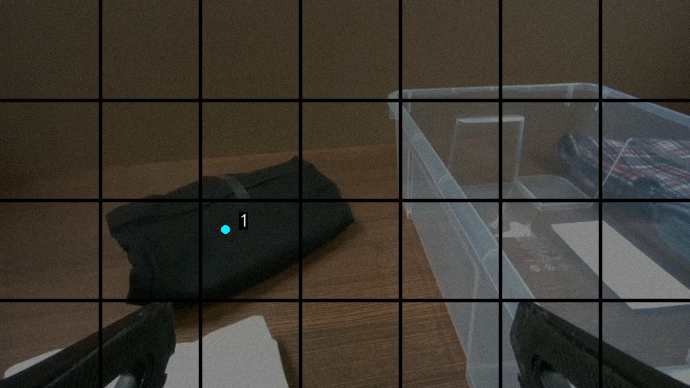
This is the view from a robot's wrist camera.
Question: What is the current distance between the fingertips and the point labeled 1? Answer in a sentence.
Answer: I'd put it at 29.1 centimeters.

